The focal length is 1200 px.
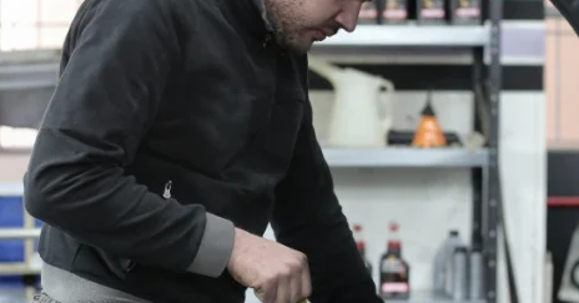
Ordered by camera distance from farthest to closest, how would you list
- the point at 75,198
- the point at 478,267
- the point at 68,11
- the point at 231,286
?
the point at 68,11
the point at 478,267
the point at 231,286
the point at 75,198

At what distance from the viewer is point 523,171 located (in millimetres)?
4788

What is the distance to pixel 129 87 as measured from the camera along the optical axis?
5.31 feet

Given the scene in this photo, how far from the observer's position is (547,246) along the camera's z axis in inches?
201

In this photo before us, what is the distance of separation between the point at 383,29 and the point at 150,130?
2.70 meters

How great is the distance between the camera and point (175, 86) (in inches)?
68.9

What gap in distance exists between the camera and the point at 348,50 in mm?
4683

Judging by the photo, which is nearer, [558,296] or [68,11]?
[558,296]

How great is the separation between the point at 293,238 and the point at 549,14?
13.2 ft

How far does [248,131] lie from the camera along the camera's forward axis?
1.82 m

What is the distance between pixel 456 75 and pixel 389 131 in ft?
1.39

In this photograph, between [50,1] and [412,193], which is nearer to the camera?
[412,193]

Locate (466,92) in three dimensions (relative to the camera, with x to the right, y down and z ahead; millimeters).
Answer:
(705, -234, 4801)

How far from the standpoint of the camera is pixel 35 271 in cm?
410

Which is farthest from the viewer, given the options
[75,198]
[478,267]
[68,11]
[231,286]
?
[68,11]

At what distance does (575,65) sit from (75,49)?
623 centimetres

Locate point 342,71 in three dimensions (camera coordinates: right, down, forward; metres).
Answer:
(0.20, -0.30, 4.54)

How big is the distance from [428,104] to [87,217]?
319cm

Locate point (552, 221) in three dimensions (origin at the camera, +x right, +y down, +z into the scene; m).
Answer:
(1.11, 0.30, 5.10)

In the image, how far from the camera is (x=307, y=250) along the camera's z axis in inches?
82.9

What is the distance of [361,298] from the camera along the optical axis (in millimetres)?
2075

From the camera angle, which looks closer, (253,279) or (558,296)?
(253,279)

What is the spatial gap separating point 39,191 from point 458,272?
311 centimetres
